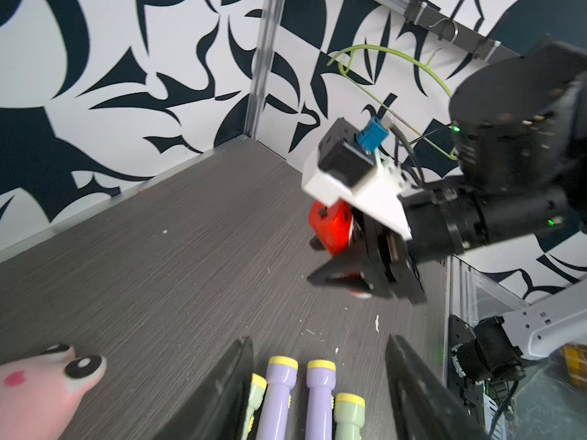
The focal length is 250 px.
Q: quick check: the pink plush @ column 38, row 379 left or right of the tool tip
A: Left.
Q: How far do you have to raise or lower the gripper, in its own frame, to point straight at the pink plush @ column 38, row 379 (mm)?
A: 163 mm down.
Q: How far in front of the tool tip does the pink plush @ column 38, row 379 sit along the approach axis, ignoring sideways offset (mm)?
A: 86 mm.
